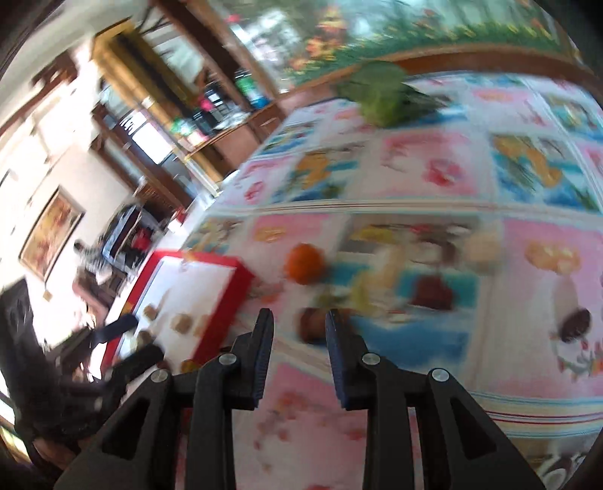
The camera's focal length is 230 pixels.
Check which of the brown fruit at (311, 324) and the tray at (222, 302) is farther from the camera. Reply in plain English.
Between the brown fruit at (311, 324) and the tray at (222, 302), the greater distance from the camera belongs to the tray.
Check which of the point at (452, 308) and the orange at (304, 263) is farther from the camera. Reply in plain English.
Between the point at (452, 308) and the orange at (304, 263), the greater distance from the camera belongs to the orange at (304, 263).
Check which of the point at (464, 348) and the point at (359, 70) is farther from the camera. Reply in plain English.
Between the point at (464, 348) and the point at (359, 70), the greater distance from the camera belongs to the point at (359, 70).
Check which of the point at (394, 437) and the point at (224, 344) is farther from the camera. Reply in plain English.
Between the point at (394, 437) and the point at (224, 344), the greater distance from the camera belongs to the point at (224, 344).
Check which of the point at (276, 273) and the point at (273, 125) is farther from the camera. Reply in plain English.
Between the point at (276, 273) and the point at (273, 125), the greater distance from the camera belongs to the point at (273, 125).
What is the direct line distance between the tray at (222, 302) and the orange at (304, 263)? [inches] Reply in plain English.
Measured in 3D, the distance from the tray at (222, 302) to the orange at (304, 263) is 3.5 in.
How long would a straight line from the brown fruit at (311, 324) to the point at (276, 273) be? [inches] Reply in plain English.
The estimated distance from the point at (276, 273) to the brown fruit at (311, 324) is 3.3 in.
